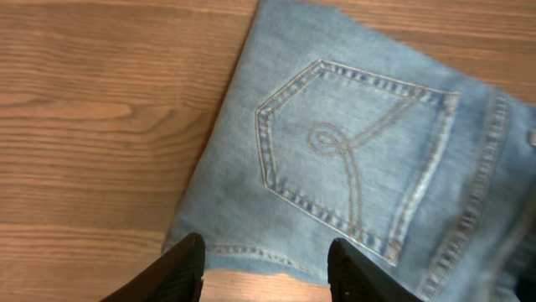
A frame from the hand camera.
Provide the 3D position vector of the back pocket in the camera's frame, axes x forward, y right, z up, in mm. (263, 83, 25)
